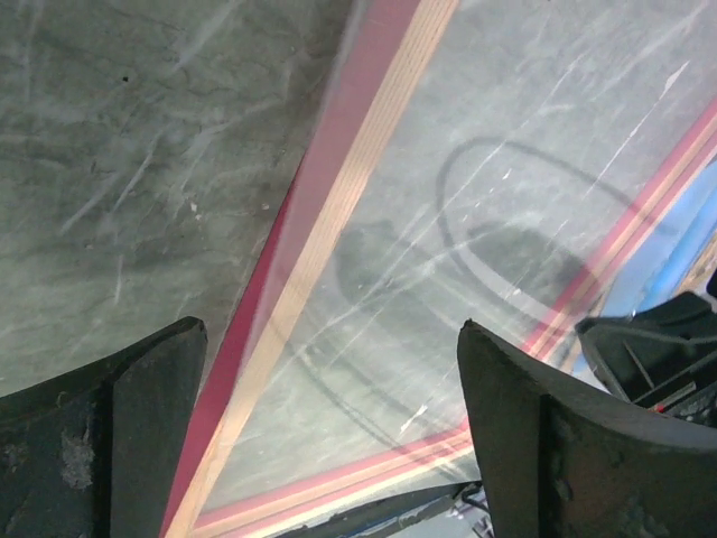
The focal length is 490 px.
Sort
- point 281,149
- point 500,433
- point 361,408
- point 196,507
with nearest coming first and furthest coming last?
point 500,433 → point 281,149 → point 196,507 → point 361,408

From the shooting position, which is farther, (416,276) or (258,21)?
(416,276)

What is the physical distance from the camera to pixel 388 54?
0.16m

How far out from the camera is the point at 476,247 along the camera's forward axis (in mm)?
281

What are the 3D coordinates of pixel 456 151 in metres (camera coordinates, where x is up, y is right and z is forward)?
(0.052, 0.044, 0.218)

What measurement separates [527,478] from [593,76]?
22.0 cm

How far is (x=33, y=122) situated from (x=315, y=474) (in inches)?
12.00

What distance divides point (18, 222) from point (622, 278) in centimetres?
49.2

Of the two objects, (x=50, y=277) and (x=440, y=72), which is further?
(x=440, y=72)

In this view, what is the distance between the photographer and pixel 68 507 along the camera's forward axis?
0.08m

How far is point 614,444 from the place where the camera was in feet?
0.20

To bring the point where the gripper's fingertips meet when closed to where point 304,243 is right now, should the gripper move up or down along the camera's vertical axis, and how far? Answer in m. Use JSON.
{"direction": "up", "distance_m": 0.028}

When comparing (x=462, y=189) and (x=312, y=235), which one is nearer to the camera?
(x=312, y=235)

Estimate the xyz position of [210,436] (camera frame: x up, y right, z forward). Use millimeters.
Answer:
(-77, -68, 221)

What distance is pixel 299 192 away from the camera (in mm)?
179

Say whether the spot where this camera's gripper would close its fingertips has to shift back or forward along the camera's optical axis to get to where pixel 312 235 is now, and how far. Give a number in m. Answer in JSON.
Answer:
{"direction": "forward", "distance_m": 0.045}

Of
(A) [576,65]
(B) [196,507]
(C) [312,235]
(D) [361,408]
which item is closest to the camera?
(C) [312,235]

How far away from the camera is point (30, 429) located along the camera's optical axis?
0.220ft

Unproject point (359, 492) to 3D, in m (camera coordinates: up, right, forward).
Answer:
(-0.185, 0.001, 0.396)

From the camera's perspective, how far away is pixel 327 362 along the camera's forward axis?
0.874 ft

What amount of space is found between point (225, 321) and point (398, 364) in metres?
0.15

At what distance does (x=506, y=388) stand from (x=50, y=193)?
0.13m

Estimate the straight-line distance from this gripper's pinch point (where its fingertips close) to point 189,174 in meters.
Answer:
0.07

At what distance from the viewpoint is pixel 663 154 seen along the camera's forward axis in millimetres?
352

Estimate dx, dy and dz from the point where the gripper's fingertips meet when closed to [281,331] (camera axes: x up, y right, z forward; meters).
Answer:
(-0.010, -0.026, 0.073)

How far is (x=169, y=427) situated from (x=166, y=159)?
0.251 feet

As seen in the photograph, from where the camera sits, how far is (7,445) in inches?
2.44
